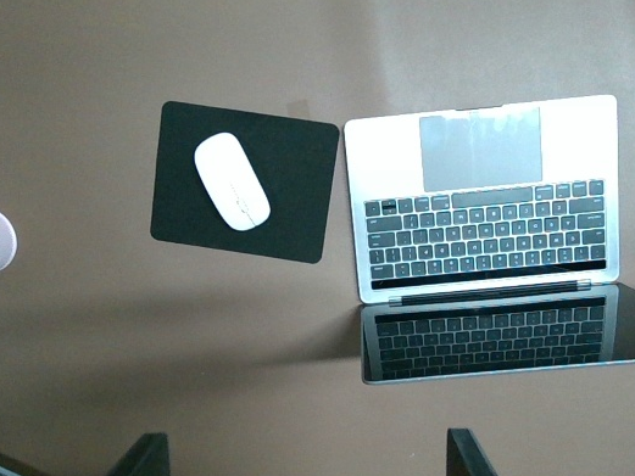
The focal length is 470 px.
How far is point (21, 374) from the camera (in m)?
0.590
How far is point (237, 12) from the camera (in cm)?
52.2
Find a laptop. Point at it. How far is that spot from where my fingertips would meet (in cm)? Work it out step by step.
Where the fingertips would meet: pixel (310, 441), depth ~ 16.4 cm
Laptop: pixel (484, 202), depth ~ 53.7 cm
Forward = object depth - fingertip depth = 53.7 - 16.4 = 37.3 cm
Right of the fingertips ~ 17.4 cm
Down from the fingertips ~ -13.1 cm
Total distance = sqrt(forward**2 + right**2 + down**2) = sqrt(37.3**2 + 17.4**2 + (-13.1)**2) = 43.2 cm
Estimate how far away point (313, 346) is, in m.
0.572
